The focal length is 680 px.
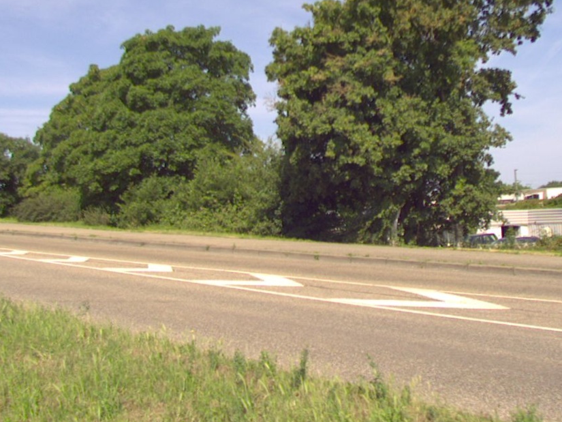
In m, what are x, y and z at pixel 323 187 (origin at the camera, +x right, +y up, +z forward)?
(1.40, 0.75, 22.02)

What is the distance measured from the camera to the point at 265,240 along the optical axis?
20.7 m

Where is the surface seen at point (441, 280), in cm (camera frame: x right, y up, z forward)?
(293, -123, 1242)

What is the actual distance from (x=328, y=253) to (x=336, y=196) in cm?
897

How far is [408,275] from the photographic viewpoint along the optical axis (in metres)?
13.1

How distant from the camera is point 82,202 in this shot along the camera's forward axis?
113 feet

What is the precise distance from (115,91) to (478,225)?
67.9 feet

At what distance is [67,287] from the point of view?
10826 millimetres

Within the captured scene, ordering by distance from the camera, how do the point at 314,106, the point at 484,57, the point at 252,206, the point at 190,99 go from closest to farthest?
the point at 314,106
the point at 484,57
the point at 252,206
the point at 190,99

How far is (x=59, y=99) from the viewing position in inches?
1619

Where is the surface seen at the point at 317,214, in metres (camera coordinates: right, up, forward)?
(1.32, -0.12, 24.35)

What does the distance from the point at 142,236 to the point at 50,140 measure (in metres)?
20.1

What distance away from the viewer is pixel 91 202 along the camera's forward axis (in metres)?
35.6

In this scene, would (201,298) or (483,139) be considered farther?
(483,139)

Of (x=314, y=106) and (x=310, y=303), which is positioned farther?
(x=314, y=106)

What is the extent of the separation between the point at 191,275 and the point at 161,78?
2269cm

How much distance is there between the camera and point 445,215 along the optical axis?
78.2 feet

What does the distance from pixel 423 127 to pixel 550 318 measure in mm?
11761

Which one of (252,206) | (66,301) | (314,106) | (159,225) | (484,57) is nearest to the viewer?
(66,301)

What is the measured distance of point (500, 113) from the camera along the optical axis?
2381 cm

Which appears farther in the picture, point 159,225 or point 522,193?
point 159,225

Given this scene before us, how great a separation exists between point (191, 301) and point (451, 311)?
3.49 metres

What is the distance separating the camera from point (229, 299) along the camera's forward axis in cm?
968
